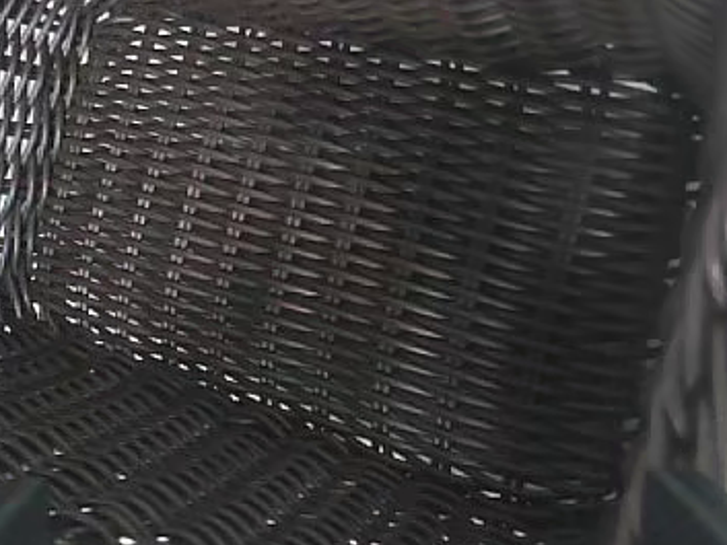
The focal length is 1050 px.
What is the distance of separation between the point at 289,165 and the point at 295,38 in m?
0.04

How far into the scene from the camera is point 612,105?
31.0 centimetres

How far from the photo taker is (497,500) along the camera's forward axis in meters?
0.30

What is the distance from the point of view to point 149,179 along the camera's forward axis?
37.5cm

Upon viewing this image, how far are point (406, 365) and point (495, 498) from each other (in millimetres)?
48

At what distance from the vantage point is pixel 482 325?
314 millimetres

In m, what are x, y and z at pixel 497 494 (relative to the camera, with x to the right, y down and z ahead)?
(0.038, 0.063, 0.302)

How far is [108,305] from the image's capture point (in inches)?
14.66

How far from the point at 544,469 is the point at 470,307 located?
52 millimetres

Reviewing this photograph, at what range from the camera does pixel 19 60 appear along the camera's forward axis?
0.37 meters

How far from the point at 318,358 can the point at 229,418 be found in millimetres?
34

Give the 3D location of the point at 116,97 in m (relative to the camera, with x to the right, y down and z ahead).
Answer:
(-0.091, -0.065, 0.388)

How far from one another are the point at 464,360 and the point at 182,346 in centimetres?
10.1

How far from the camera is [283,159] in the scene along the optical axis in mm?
354

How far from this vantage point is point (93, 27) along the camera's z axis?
1.290 ft

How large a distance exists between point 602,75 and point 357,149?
80mm

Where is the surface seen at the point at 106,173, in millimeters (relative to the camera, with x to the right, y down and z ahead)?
(-94, -36, 383)

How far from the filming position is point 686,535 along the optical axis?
10.7 centimetres
